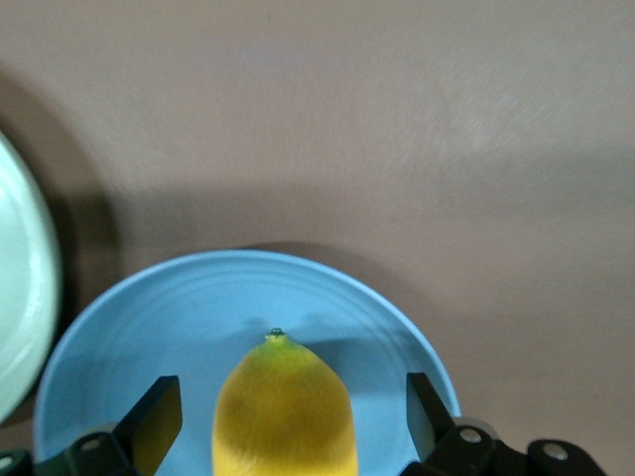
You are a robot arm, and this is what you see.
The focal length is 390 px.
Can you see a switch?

Nope.

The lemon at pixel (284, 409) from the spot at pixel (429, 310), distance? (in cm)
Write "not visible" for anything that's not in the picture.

9.0

